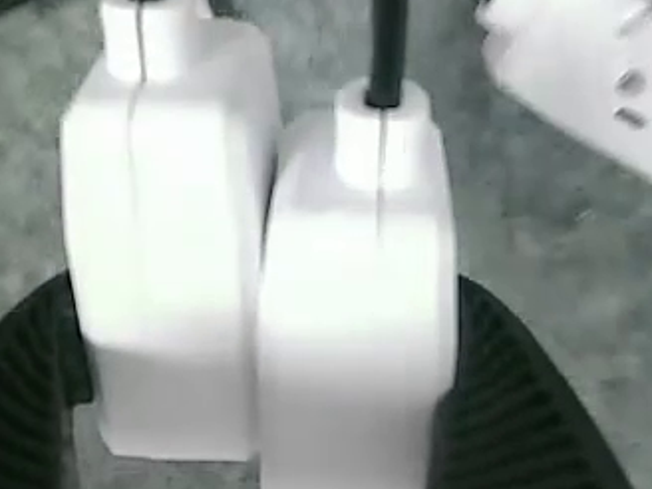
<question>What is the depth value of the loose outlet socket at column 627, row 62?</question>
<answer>About 17.7 centimetres.</answer>
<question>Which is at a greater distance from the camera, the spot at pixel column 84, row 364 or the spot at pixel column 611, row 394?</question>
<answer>The spot at pixel column 611, row 394.</answer>
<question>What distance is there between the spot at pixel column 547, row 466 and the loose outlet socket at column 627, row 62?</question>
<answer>About 10.8 centimetres.</answer>
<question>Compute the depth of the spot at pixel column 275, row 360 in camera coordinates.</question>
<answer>About 11.1 centimetres.</answer>
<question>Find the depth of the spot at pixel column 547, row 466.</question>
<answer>About 9.5 centimetres.</answer>
